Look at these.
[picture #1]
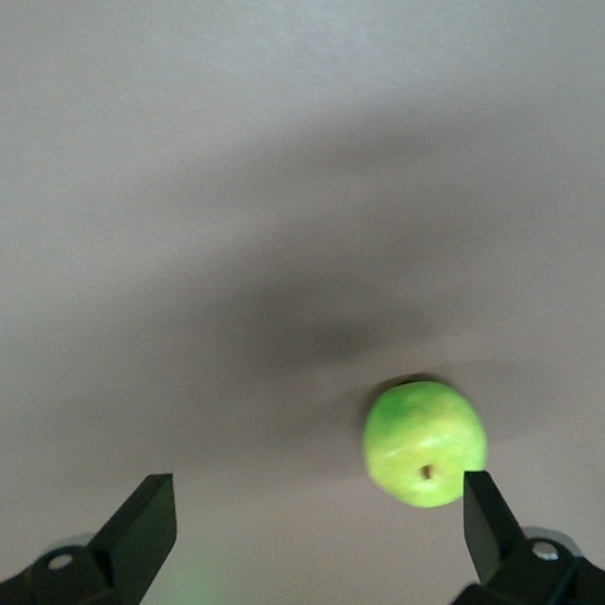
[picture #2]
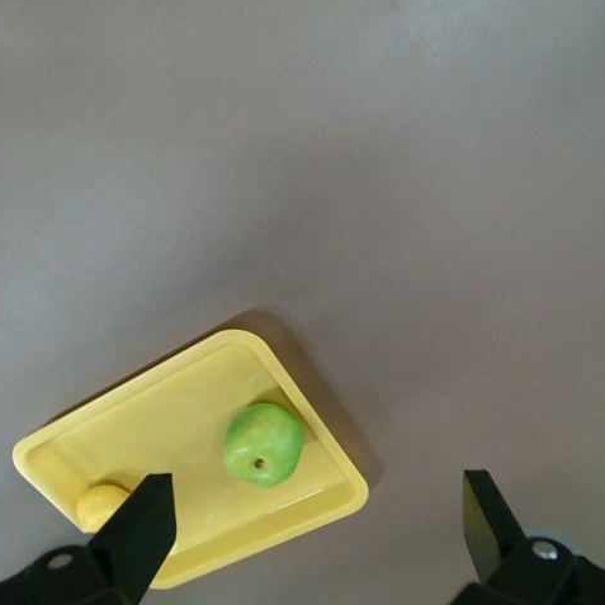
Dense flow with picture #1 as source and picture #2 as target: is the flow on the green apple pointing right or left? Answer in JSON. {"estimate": "left"}
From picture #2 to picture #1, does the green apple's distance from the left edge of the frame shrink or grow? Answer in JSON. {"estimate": "grow"}
